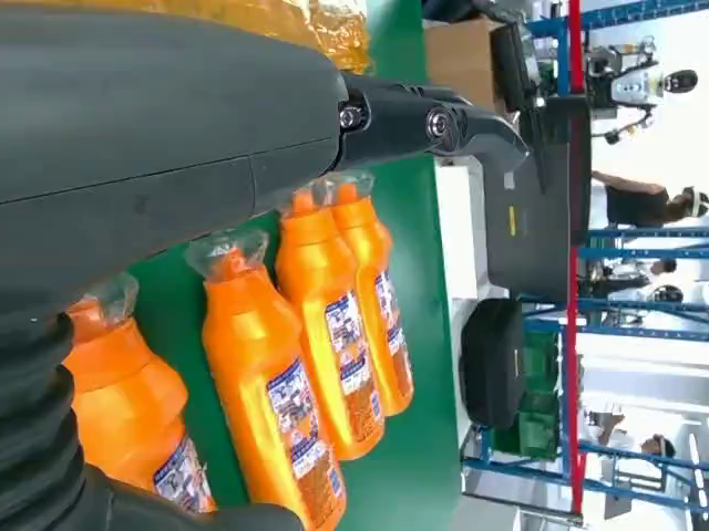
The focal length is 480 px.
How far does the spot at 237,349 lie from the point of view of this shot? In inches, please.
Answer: 14.1 inches.
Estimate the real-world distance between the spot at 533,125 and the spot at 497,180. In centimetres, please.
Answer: 27.0 centimetres.
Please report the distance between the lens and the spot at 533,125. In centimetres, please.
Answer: 78.3 centimetres.
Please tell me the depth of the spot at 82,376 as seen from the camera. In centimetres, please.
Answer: 26.0 centimetres.
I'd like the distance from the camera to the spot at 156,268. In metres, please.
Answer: 0.354 metres.
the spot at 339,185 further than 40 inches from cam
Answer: No.
